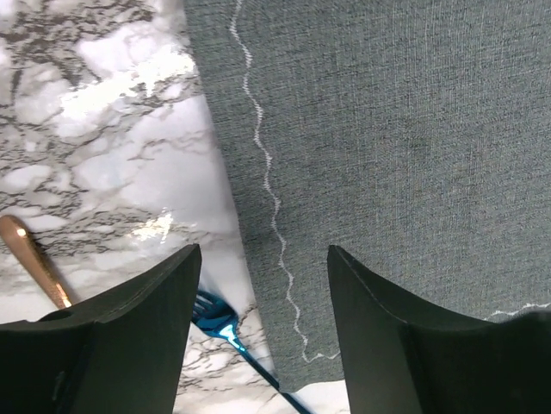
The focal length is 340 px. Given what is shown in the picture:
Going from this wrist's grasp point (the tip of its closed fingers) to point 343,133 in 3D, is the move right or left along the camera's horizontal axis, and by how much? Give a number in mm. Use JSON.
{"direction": "right", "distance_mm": 38}

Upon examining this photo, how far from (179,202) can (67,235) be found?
59mm

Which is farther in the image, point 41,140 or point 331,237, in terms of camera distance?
point 331,237

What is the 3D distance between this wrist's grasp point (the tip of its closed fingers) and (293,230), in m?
0.037

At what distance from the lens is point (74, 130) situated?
0.487ft

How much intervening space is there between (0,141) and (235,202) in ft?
0.350

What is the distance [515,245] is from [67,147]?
25.4 centimetres

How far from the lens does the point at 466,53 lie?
0.515 feet

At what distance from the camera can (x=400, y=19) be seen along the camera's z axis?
0.148m

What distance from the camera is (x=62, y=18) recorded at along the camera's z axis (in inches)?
5.19

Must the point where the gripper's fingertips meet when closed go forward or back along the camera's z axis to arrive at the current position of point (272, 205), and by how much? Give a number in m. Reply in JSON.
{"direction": "forward", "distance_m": 0.026}

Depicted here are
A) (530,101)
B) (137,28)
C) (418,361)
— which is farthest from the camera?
(530,101)

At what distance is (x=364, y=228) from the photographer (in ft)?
0.616

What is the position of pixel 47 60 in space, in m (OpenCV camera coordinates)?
(-0.094, -0.062, 0.137)

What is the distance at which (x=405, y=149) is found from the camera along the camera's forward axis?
0.172 meters

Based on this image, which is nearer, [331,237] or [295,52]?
[295,52]

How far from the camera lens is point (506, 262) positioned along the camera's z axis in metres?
0.211

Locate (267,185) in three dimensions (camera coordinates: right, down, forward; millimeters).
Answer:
(-5, -13, 170)

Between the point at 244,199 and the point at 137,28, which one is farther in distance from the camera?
the point at 244,199

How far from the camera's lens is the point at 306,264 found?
0.192m

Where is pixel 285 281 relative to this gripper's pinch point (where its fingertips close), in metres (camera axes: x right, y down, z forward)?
(0.011, 0.022, 0.046)

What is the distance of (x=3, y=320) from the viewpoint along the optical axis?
0.180 metres

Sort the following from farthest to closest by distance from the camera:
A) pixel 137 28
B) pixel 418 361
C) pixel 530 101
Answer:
pixel 530 101 > pixel 137 28 > pixel 418 361

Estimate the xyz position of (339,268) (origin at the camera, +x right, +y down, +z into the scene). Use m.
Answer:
(0.022, 0.021, 0.122)

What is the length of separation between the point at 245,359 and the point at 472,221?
160mm

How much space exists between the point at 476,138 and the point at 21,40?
0.213m

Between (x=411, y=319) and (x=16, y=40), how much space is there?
0.564 ft
